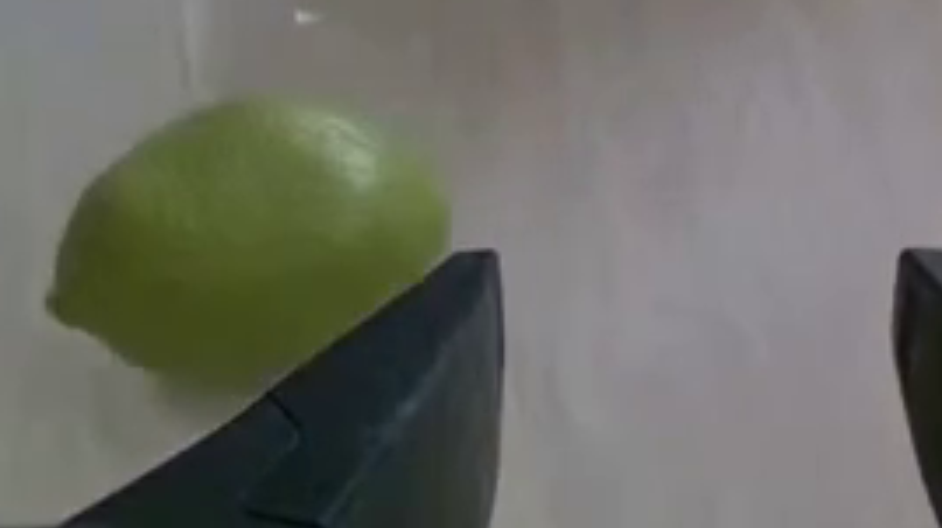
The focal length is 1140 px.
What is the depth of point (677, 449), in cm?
18.8
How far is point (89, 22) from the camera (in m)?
0.241
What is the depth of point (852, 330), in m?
0.200
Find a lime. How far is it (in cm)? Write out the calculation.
Location: (260, 225)
Edges: (102, 337), (384, 136)
Size in the image = √((384 - 102)² + (337 - 136)²) = 346 px
Physical size ≈ 5.3 cm
Distance from the camera = focal length × physical size / size in the image = 1140 × 5.3 / 346 = 17.5 cm
